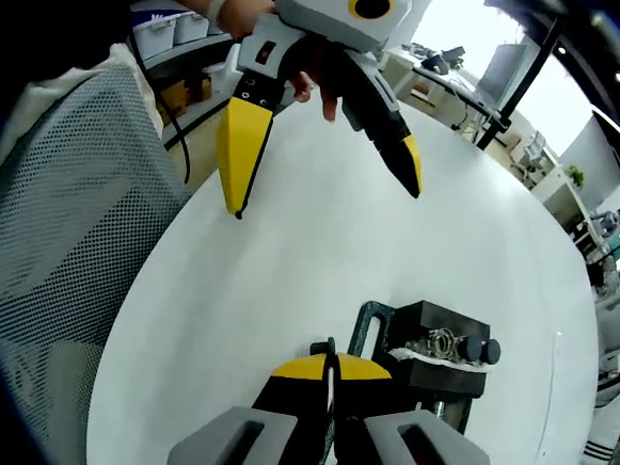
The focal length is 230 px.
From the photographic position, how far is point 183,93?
3.753 ft

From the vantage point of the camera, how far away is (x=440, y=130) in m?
0.421

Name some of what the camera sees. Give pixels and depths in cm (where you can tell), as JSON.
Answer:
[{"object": "black vise", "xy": [428, 377], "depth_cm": 10.7}, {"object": "thin vise handle bar", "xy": [317, 349]}, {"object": "mesh chair", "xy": [72, 244]}]

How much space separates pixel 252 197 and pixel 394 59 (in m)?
2.008

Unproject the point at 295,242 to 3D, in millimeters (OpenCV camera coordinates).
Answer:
(-13, 9, 193)

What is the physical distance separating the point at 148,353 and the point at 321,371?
13.6 centimetres

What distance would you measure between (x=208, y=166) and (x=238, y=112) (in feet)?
4.154

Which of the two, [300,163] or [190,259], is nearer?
[190,259]

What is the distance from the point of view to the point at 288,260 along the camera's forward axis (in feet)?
0.600

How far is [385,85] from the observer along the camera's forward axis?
15.0cm

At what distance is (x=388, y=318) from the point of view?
6.45 inches

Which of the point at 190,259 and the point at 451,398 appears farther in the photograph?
the point at 190,259

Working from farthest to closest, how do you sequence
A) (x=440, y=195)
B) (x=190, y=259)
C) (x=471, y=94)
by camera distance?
(x=471, y=94) > (x=440, y=195) > (x=190, y=259)

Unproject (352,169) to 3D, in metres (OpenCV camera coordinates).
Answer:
(0.050, -0.077, 0.261)

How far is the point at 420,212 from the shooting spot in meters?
0.245

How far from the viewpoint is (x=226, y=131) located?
7.9 centimetres

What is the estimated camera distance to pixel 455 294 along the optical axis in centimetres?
19.3

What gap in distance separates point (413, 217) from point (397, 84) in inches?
73.74
